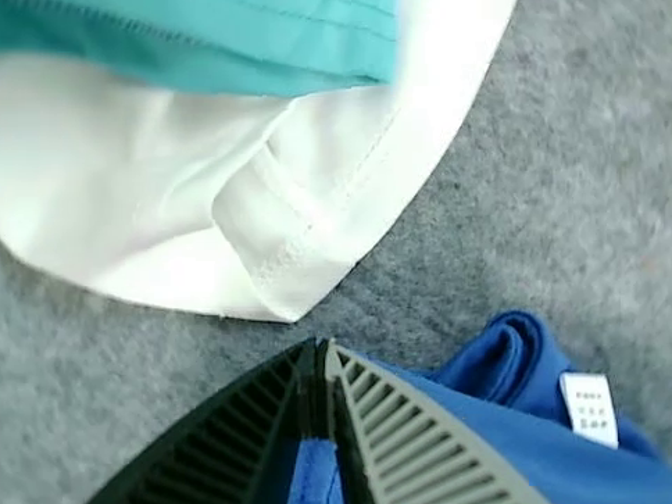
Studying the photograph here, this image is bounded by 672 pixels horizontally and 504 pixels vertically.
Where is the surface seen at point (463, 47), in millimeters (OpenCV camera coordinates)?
(32, -52, 161)

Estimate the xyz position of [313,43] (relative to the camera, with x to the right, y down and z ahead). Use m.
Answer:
(-0.005, -0.047, 0.145)

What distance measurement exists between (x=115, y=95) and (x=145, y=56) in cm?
1.4

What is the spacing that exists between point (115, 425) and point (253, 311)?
4.5 centimetres

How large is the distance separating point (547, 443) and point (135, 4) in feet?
0.413

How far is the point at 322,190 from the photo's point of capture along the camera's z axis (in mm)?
160

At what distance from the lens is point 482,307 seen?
0.169 metres

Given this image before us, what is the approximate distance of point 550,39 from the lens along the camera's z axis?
165mm

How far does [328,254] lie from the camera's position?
0.529 feet

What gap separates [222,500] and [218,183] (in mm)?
75

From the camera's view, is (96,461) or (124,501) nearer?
(124,501)

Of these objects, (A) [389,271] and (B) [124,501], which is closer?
(B) [124,501]

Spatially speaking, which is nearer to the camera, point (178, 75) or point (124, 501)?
point (124, 501)

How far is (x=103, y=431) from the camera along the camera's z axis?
15.8 centimetres

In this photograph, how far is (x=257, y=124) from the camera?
0.489 ft

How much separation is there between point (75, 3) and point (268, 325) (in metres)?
0.085

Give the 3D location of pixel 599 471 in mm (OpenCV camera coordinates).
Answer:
(58, 48, 139)

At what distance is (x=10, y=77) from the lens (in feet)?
0.472

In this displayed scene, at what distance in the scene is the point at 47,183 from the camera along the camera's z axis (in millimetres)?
147

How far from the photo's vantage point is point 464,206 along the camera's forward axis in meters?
0.166

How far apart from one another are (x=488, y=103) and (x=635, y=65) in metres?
0.043
